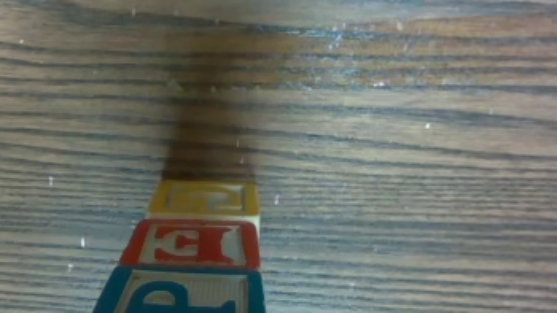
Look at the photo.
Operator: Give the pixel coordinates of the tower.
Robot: column 174, row 310
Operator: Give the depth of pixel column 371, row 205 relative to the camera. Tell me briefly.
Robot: Its depth is about 6.5 in.
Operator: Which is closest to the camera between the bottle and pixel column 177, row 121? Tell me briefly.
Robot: I can't see the bottle here.
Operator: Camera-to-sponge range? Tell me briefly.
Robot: I can't find the sponge in this picture.
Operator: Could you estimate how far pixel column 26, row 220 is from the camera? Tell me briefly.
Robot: The camera is 6.2 in from pixel column 26, row 220.
